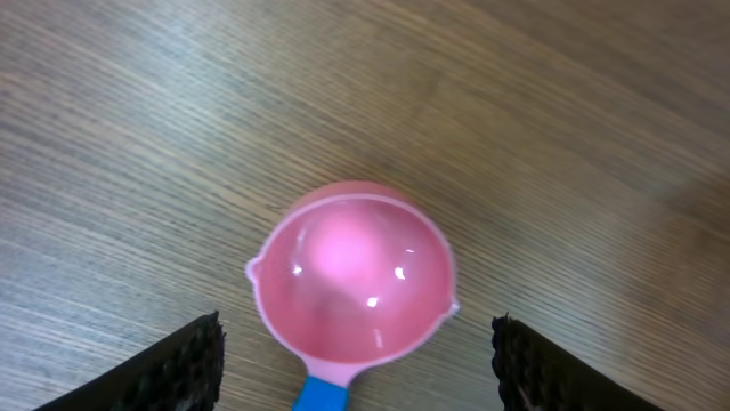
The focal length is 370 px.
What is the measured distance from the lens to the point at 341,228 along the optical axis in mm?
161

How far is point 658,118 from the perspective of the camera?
0.186m

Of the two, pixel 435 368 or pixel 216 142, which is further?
pixel 435 368

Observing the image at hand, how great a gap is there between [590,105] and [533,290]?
0.096 m

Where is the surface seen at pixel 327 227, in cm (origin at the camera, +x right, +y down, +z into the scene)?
(-1.6, 0.9, 15.9)

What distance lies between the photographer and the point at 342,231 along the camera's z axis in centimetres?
16.2

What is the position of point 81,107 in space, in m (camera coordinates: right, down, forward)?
(-0.118, -0.041, 0.152)

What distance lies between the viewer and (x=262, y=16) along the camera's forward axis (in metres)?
0.157

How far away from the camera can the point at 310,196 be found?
0.133 meters

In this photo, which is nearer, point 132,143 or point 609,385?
point 609,385

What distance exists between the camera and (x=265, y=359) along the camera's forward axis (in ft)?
0.572

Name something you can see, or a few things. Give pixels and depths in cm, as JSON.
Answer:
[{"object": "pink scoop", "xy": [355, 284], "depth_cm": 17.0}]

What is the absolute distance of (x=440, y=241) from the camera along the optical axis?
0.132m

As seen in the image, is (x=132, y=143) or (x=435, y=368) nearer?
(x=132, y=143)

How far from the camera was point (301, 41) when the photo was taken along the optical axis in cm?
16.0

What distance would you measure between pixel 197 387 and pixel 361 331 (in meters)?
0.086

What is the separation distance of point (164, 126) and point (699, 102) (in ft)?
0.851

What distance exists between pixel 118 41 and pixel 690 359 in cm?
32.6
